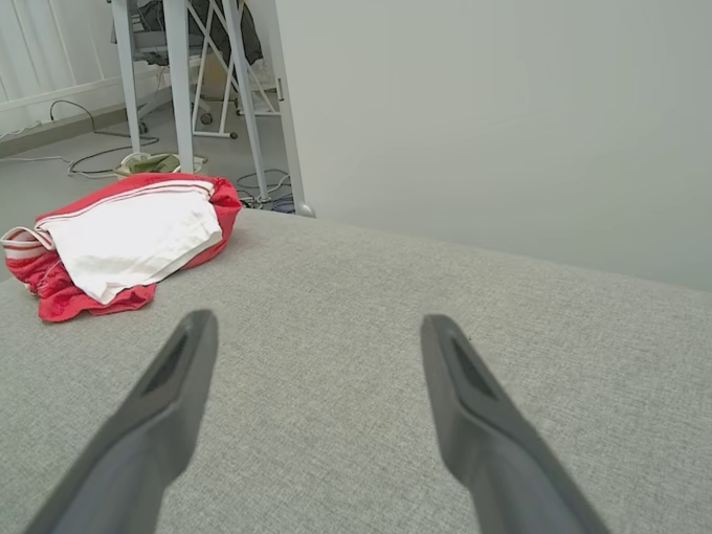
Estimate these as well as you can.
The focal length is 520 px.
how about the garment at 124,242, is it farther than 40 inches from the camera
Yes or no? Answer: no
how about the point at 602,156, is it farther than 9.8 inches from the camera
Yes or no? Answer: yes
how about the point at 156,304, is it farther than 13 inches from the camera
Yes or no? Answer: yes
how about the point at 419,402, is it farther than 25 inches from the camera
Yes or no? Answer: no
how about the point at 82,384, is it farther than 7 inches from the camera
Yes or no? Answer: yes
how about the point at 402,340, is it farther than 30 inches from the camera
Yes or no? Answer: no
